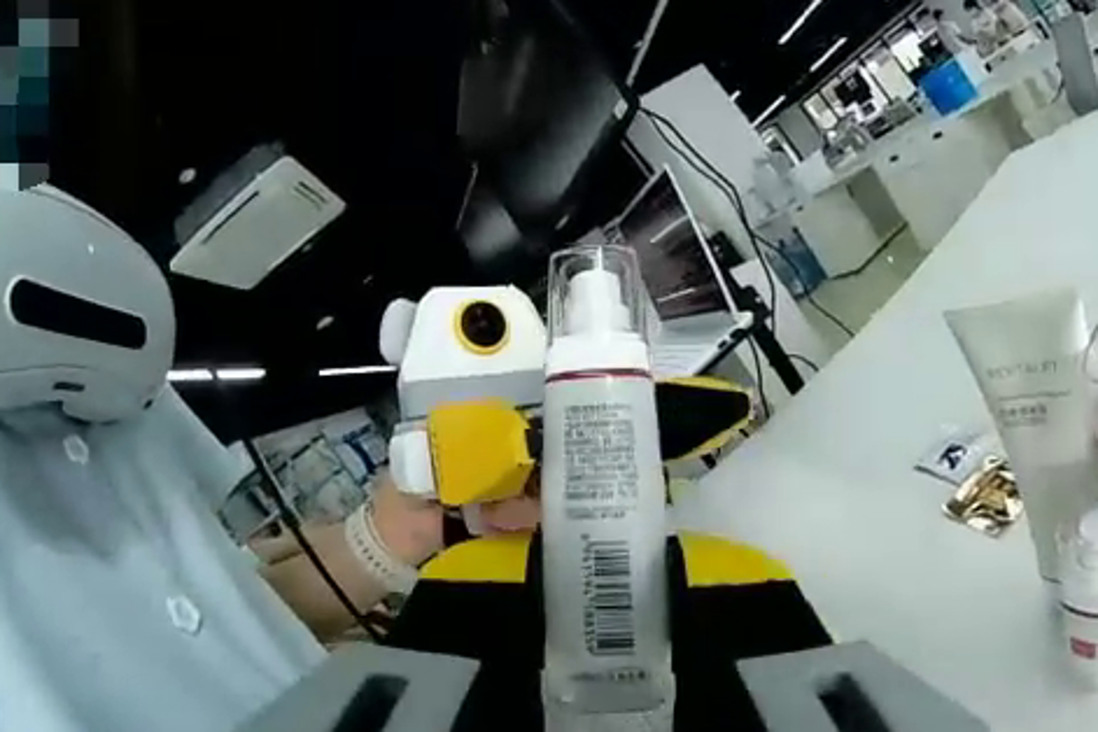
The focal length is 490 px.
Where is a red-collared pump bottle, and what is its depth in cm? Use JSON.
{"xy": [600, 469], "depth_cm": 10.6}
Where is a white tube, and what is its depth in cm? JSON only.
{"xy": [1024, 341], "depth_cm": 12.5}
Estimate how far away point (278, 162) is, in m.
1.97
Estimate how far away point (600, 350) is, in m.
0.12
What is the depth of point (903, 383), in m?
0.47
